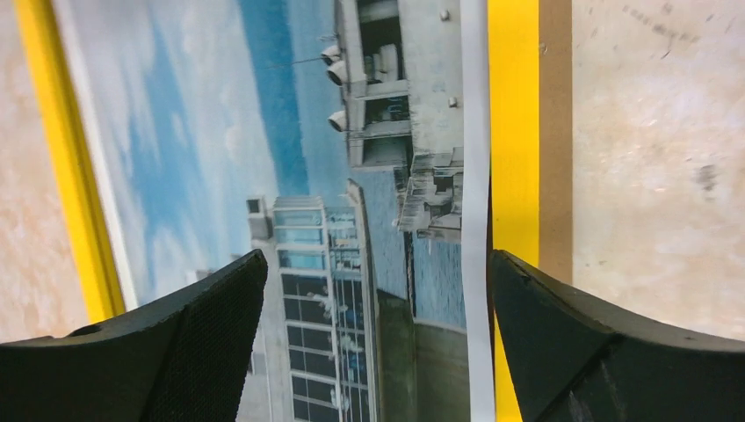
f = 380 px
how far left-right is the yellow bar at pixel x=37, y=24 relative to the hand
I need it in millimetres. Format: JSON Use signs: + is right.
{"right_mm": -243}
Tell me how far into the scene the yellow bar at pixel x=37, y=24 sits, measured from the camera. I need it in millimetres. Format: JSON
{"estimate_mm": 267}
